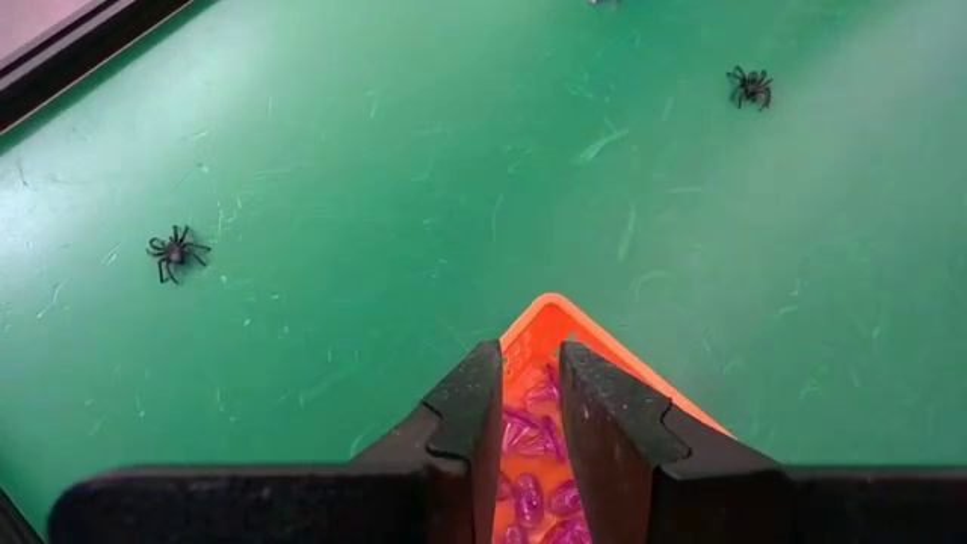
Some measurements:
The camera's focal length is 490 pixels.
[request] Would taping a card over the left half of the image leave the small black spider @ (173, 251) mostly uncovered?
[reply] No.
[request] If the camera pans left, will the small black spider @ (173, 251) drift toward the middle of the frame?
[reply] Yes.
